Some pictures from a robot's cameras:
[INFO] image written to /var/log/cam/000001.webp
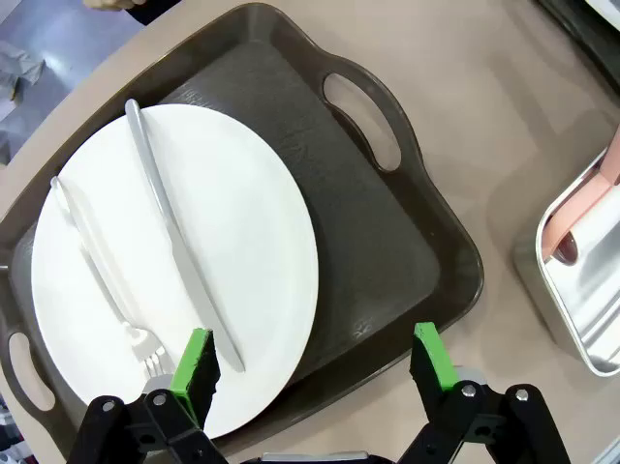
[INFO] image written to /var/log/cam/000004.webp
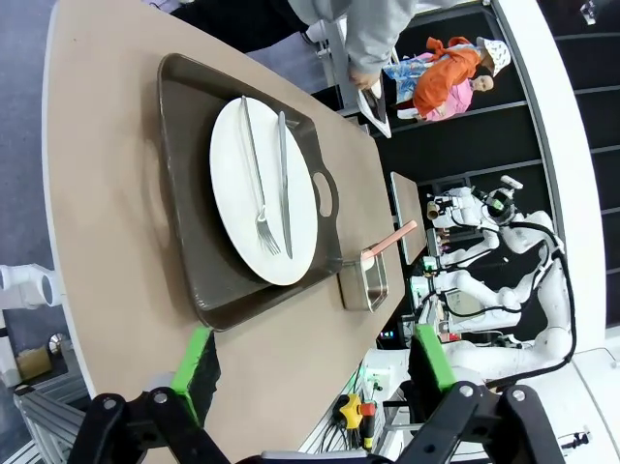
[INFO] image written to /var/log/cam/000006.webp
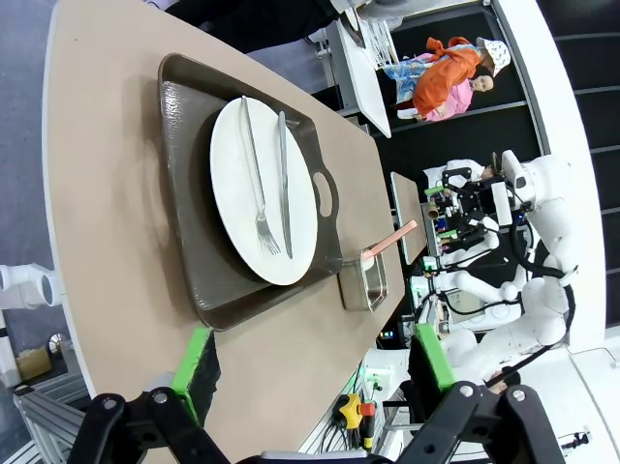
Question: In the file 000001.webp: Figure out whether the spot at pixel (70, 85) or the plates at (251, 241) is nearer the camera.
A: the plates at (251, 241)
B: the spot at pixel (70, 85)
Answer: A

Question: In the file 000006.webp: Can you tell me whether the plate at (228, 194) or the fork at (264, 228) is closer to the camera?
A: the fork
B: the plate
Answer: B

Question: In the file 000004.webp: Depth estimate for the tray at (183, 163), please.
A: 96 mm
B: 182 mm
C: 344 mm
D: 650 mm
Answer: C

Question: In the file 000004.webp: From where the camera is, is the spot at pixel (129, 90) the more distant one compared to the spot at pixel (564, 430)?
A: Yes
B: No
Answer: B

